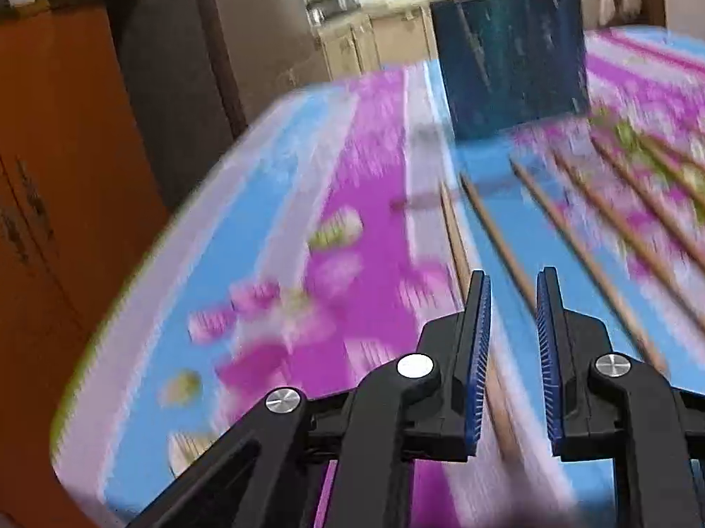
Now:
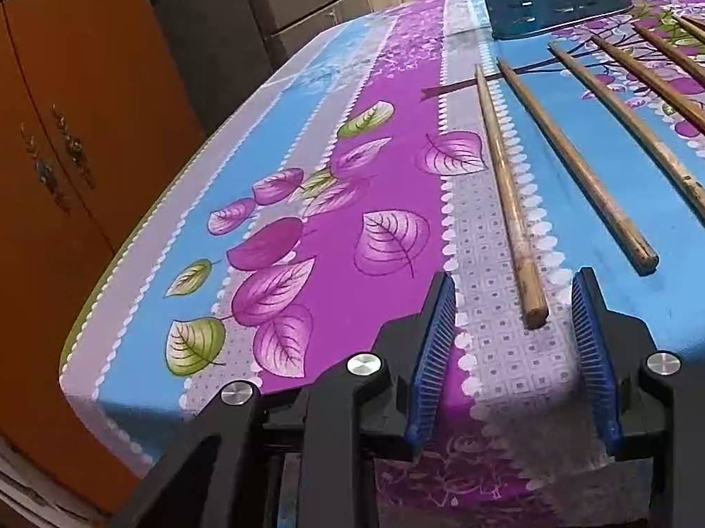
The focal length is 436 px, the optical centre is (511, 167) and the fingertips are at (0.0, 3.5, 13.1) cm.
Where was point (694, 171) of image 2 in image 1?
[645, 322]
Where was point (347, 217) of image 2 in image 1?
[329, 353]
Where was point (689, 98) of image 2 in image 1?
[643, 234]
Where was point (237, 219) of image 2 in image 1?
[218, 328]
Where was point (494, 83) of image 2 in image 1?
[459, 207]
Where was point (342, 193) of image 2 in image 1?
[321, 320]
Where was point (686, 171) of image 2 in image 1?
[638, 321]
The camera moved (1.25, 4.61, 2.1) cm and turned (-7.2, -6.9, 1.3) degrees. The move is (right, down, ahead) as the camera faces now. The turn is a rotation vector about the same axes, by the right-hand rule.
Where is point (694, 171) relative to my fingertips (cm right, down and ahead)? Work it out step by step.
Match in image 1: (645, 322)
Lens distortion: too large to triangulate
Depth by eye: about 17.2 cm
Right of the camera: about 7.7 cm
Down from the camera: about 0.2 cm
Offset = (right, down, depth) - fingertips = (7.7, 0.2, 17.2) - (0.0, 3.5, 13.1) = (7.7, -3.3, 4.1) cm
Between the fingers? no
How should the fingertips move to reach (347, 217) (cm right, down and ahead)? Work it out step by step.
Match in image 1: (329, 353)
Lens distortion: too large to triangulate
Depth by eye: about 20.0 cm
Right of the camera: about -7.9 cm
Down from the camera: about 2.4 cm
Offset = (right, down, depth) - fingertips = (-7.9, 2.4, 20.0) - (0.0, 3.5, 13.1) = (-7.9, -1.1, 6.9) cm
Between the fingers? no
